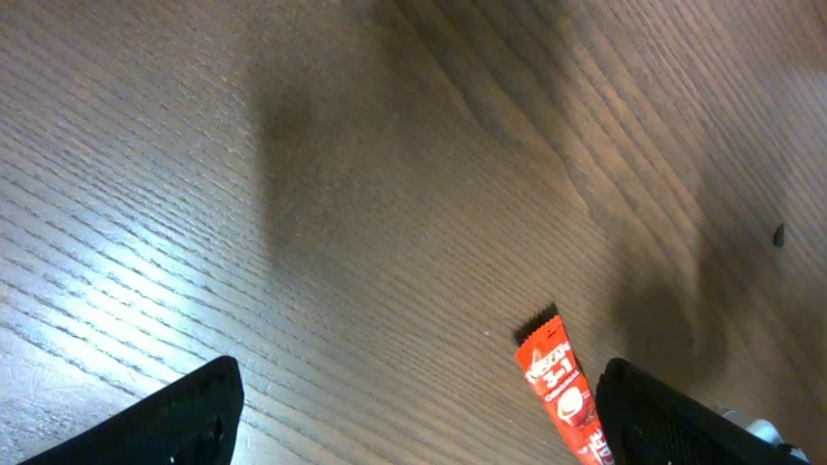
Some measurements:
In gripper-forward terms, how far away is the red packet from the tips?
Answer:
Approx. 10.9 cm.
Measure the sideways offset of the red packet from the jaws.
Answer:
It comes to 8.1 cm right.
